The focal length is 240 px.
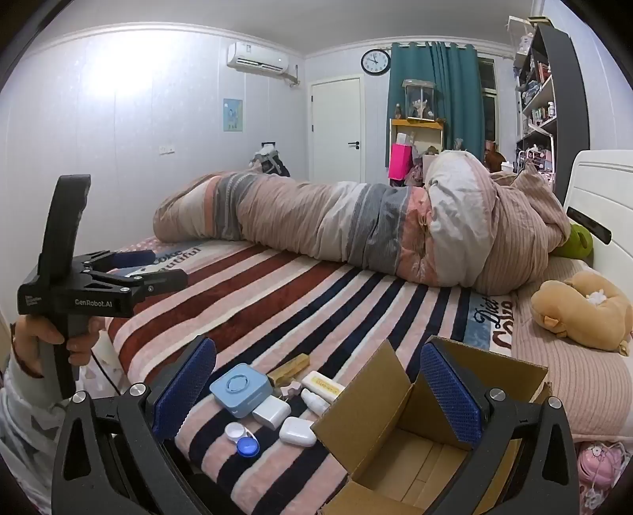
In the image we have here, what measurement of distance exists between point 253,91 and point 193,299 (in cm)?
294.7

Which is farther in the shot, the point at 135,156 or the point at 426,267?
the point at 135,156

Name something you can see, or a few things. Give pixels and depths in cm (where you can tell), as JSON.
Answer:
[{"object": "open empty cardboard box", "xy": [419, 448], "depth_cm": 25.1}, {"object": "white earbud case", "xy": [298, 432], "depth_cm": 28.2}, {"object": "white dropper bottle", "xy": [315, 401], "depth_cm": 33.1}, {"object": "gold bar", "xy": [289, 371], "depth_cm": 39.0}, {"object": "tan plush toy", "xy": [582, 309]}, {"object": "white charger", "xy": [271, 412], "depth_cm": 30.7}]

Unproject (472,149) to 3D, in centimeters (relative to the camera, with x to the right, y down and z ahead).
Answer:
(176.1, -136.0, 207.1)

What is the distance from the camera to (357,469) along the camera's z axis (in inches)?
6.84

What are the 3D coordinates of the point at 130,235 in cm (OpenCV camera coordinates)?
(-175.5, -33.1, 180.9)

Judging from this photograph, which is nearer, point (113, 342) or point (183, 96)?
point (113, 342)

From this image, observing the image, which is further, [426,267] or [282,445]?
[426,267]

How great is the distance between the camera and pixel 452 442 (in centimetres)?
23.6

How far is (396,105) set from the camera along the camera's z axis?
2.307 metres

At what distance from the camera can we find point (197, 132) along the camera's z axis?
6.708ft

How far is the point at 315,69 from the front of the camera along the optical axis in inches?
108.93

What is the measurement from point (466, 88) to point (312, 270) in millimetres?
2874

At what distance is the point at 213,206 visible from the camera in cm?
85.7

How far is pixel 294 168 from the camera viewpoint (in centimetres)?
338.8

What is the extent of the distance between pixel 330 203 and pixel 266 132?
2688mm

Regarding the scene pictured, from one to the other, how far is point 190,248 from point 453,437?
102.1 centimetres

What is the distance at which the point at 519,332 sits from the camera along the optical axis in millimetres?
413
